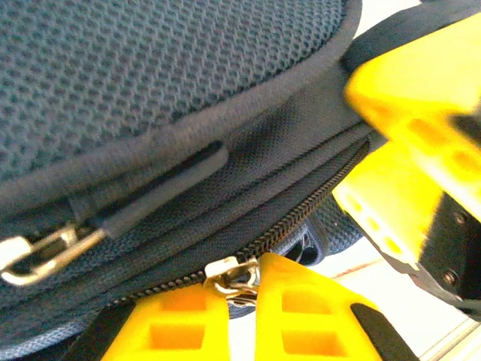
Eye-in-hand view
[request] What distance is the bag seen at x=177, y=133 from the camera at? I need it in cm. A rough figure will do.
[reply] about 6 cm
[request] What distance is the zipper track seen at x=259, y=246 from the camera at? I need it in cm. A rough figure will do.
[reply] about 7 cm
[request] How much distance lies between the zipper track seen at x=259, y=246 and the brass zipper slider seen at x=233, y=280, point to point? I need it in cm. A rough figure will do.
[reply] about 1 cm
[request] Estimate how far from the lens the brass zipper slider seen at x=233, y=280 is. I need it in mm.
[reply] about 73 mm
